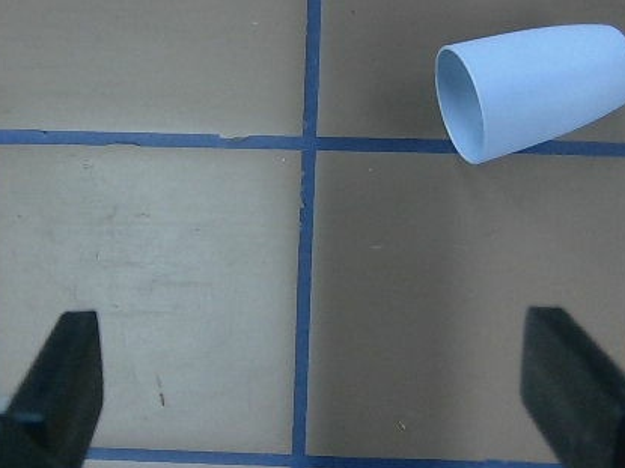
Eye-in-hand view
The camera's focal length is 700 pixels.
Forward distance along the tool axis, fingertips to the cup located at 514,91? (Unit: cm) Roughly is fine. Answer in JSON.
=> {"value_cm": 27}
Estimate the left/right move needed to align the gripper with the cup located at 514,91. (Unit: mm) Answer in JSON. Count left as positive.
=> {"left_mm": -131}
